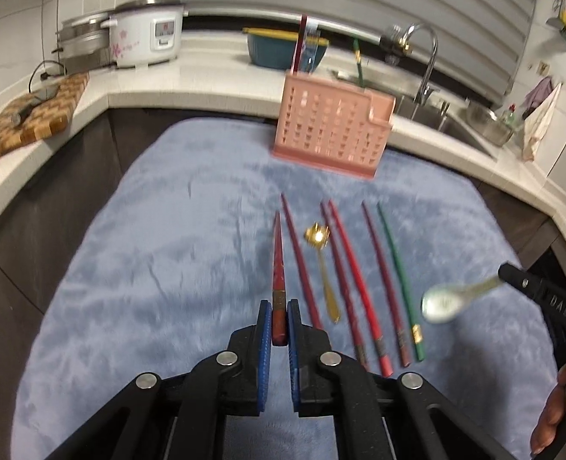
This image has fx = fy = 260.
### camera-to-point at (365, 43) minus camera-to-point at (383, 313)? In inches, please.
approx. 25.2 inches

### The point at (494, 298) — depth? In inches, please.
approx. 11.1 inches

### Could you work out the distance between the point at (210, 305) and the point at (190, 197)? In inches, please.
approx. 6.2 inches

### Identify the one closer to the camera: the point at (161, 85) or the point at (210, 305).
the point at (210, 305)

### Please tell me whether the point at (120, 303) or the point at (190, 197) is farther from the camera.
the point at (190, 197)

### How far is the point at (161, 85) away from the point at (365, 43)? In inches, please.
approx. 34.8 inches

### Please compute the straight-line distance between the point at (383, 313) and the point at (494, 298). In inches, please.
approx. 8.1 inches

